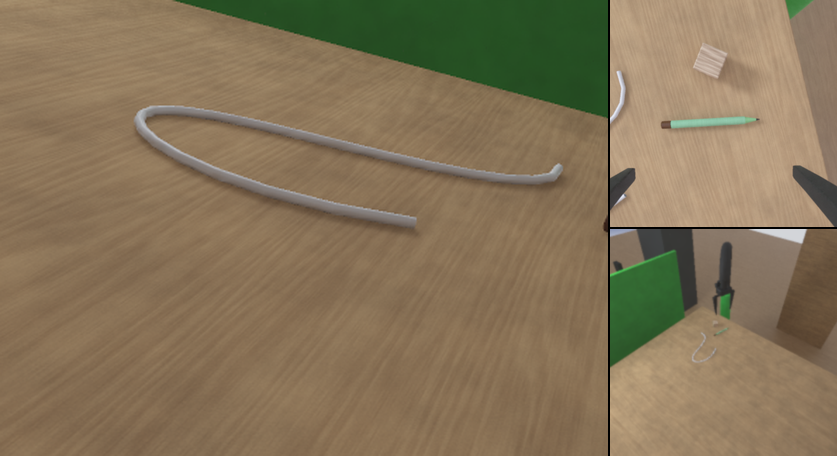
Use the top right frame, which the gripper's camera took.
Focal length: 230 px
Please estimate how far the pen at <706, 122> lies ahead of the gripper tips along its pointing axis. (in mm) 155 mm forward.
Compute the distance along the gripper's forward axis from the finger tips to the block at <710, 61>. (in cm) 13.4 cm.
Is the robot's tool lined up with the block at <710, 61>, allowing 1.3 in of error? no
